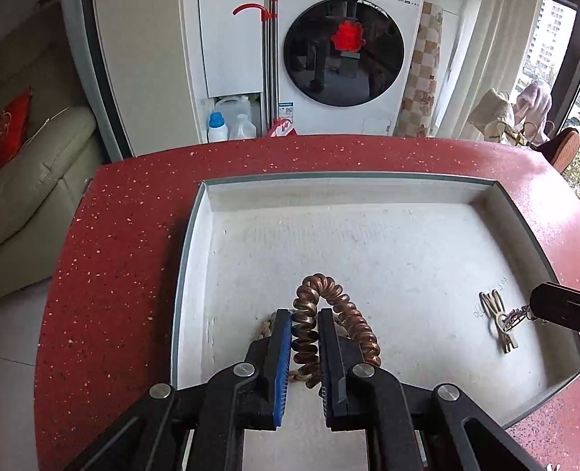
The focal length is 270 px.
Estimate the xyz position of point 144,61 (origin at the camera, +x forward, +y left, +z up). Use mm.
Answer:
(582, 418, 495)

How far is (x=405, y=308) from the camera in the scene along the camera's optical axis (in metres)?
0.174

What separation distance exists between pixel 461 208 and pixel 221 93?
106.1cm

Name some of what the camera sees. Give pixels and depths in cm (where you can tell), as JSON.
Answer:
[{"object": "brooch", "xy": [514, 316]}, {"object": "sofa", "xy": [14, 192]}, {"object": "white tray", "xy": [232, 192], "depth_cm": 21.7}, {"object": "copper spiral hair tie", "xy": [338, 299]}, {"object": "washing machine", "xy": [347, 46], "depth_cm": 86.0}]

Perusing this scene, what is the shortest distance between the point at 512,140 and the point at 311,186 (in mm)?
839

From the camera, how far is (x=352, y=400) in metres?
0.068

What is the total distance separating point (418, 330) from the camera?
0.162m

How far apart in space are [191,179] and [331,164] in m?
0.148

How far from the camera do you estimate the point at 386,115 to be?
113.2 cm

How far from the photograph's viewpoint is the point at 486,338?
15.3cm

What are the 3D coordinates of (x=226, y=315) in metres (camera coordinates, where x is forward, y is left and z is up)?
(0.174, 0.043, -0.053)

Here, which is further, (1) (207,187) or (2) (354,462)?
(1) (207,187)

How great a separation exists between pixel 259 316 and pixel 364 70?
1116mm

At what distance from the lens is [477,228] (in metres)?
0.222

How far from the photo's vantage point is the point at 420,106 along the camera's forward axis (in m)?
1.126

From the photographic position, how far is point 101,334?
0.536 feet

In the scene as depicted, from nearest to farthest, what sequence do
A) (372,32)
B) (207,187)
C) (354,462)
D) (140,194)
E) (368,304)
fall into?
(354,462) < (368,304) < (207,187) < (140,194) < (372,32)

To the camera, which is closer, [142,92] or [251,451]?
[251,451]
